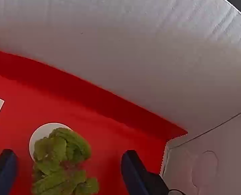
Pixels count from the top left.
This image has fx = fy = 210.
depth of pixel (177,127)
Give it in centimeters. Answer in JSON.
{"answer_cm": 16.5}

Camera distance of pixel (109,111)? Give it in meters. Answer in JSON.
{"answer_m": 0.155}

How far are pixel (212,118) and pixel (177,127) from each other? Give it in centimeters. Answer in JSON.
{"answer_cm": 3.1}

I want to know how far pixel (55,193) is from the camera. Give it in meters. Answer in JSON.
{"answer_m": 0.103}

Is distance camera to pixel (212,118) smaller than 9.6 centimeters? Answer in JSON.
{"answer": false}

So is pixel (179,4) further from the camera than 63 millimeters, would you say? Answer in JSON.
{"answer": true}

